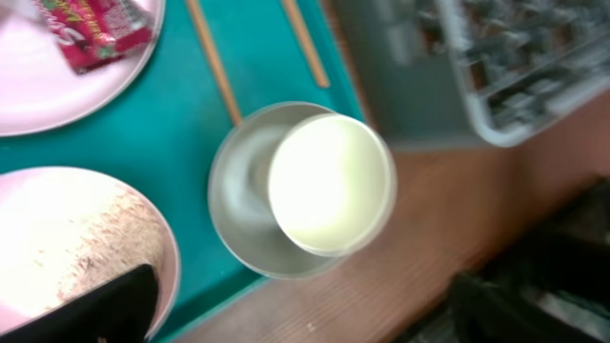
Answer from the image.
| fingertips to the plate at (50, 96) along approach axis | 122 mm |
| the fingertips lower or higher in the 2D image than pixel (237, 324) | Higher |
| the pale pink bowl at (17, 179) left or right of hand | Left |
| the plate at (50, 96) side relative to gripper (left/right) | Left |
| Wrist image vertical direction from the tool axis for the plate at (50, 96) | Up |
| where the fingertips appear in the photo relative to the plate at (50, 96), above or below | Below |
